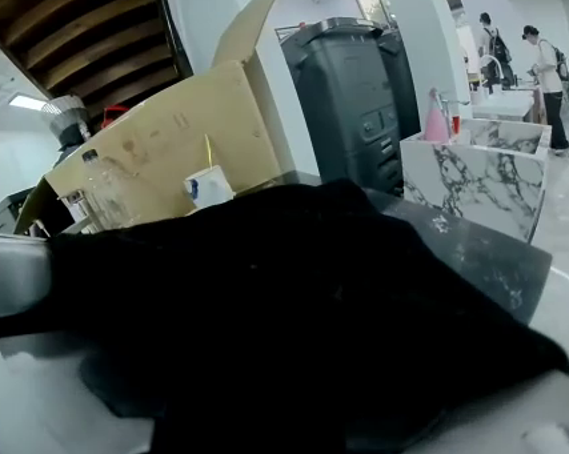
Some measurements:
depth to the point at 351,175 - 91 centimeters
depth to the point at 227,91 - 34 centimeters
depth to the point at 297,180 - 44 centimeters
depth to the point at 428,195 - 63 centimeters
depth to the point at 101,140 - 28 centimeters
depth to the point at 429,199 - 64 centimeters
